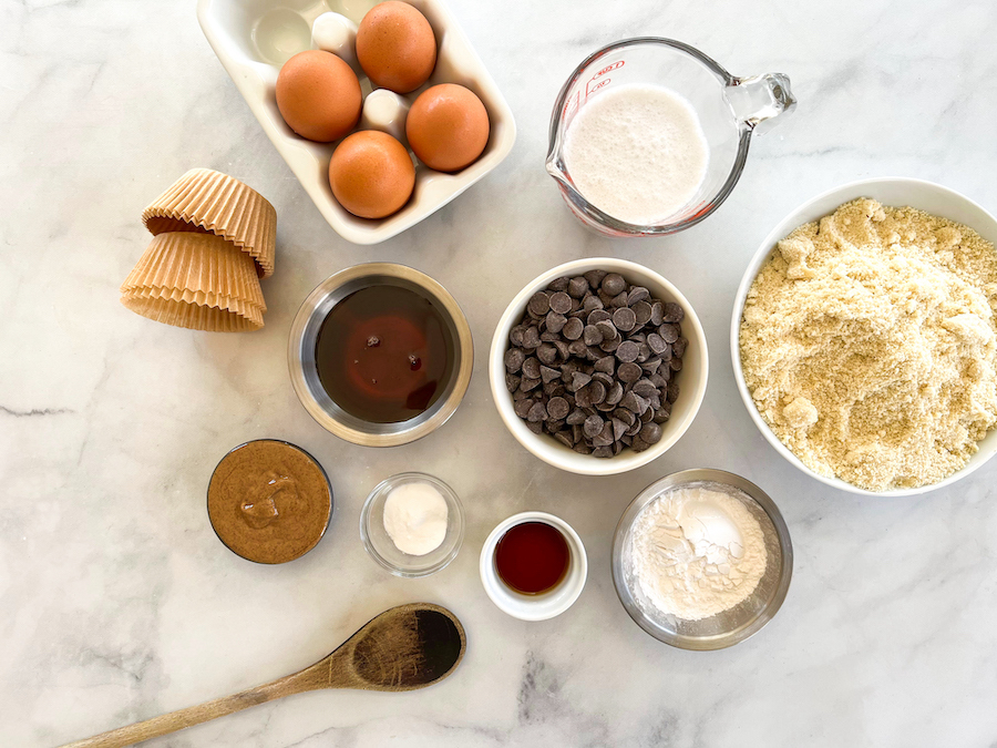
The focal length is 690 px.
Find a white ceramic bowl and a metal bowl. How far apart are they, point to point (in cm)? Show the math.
White ceramic bowl: at (686, 375), depth ≈ 33.8 cm
Metal bowl: at (726, 620), depth ≈ 36.1 cm
Offset in the image plane ≈ 13.1 cm
Depth offset = 36.1 - 33.8 = 2.3 cm
Total distance = sqrt(offset in the image plane^2 + depth offset^2) = sqrt(13.1^2 + 2.3^2) = 13.3 cm
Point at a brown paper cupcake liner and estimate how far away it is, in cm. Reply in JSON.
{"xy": [192, 315], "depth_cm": 35.6}
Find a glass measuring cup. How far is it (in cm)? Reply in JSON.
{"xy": [708, 101], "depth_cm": 34.2}
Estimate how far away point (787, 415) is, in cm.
33.9
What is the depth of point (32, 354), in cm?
38.4
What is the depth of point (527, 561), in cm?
37.2
